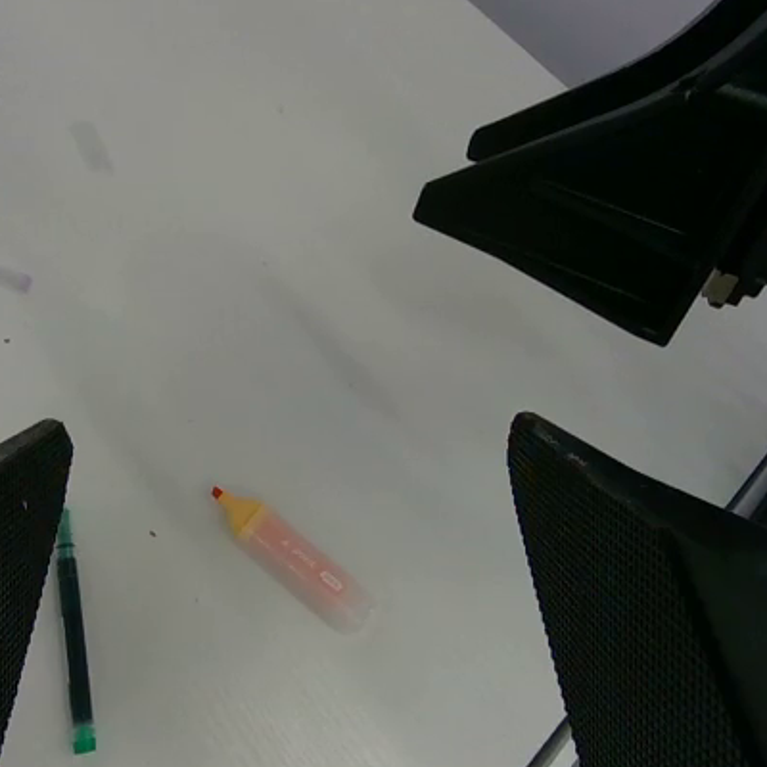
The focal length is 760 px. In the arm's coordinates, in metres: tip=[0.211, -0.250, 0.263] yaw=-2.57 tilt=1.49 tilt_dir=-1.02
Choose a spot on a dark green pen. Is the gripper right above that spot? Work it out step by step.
Dark green pen: at (69, 580)
Going straight down, the gripper lands at: (153, 678)
Gap right in the image ≈ -0.045 m
Gap up in the image ≈ 0.041 m
Image right, in the arm's axes = (cos(yaw), sin(yaw)) = (cos(-2.57), sin(-2.57)) = (-0.841, -0.541)
Image up, in the arm's axes = (-sin(yaw), cos(yaw)) = (0.541, -0.841)
Move = gap right × image right + gap up × image up = -0.045 × (-0.841, -0.541) + 0.041 × (0.541, -0.841) = (0.060, -0.010) m
Goal = tip + move = (0.211, -0.250) + (0.060, -0.010) = (0.271, -0.260) m
Distance to move = √(0.060² + (-0.010)²) = 0.061 m
Lined up (within 0.02 m)? 0.061 ≥ 0.02, so no
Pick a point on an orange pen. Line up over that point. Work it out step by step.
Orange pen: at (269, 537)
Going straight down, the gripper lands at: (153, 678)
Gap right in the image ≈ 0.051 m
Gap up in the image ≈ 0.068 m
Image right, in the arm's axes = (cos(yaw), sin(yaw)) = (cos(-2.57), sin(-2.57)) = (-0.841, -0.541)
Image up, in the arm's axes = (-sin(yaw), cos(yaw)) = (0.541, -0.841)
Move = gap right × image right + gap up × image up = 0.051 × (-0.841, -0.541) + 0.068 × (0.541, -0.841) = (-0.006, -0.085) m
Goal = tip + move = (0.211, -0.250) + (-0.006, -0.085) = (0.205, -0.335) m
Distance to move = √((-0.006)² + (-0.085)²) = 0.085 m
Lined up already (within 0.02 m)? 0.085 ≥ 0.02, so no
